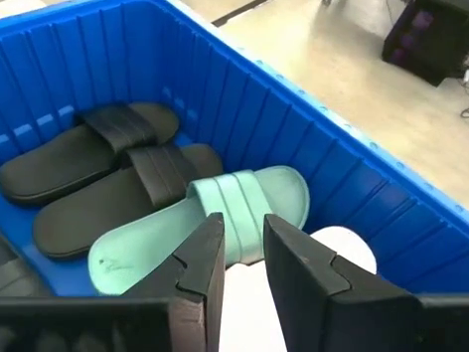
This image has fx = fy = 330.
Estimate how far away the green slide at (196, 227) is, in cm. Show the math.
Real size: about 25.5 cm
Endpoints: (88, 253), (309, 201)
Apparent size = sqrt((309 - 88)^2 + (253 - 201)^2) = 227 px
Distance = focal length * real size / apparent size = 330 * 25.5 / 227 = 37.1 cm
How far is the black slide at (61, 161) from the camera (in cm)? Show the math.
Real size: about 25.8 cm
Endpoints: (3, 193), (162, 106)
Apparent size = sqrt((162 - 3)^2 + (193 - 106)^2) = 181 px
Distance = focal length * real size / apparent size = 330 * 25.8 / 181 = 47.0 cm
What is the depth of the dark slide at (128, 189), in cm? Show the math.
Real size: about 26.5 cm
Endpoints: (35, 241), (207, 145)
Apparent size = sqrt((207 - 35)^2 + (241 - 145)^2) = 197 px
Distance = focal length * real size / apparent size = 330 * 26.5 / 197 = 44.4 cm
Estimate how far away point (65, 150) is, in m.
0.48
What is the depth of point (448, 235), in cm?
31.0
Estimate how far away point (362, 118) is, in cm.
225.0
